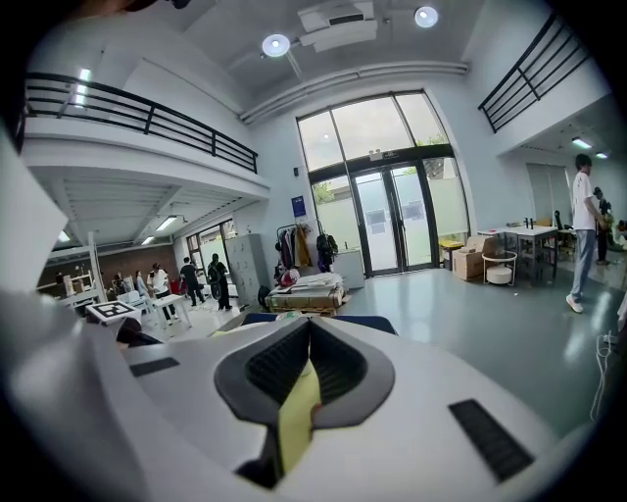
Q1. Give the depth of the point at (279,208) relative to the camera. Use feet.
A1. 11

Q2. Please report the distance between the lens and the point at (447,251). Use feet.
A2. 8

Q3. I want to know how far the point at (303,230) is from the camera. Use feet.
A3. 10

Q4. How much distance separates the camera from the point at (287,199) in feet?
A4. 11

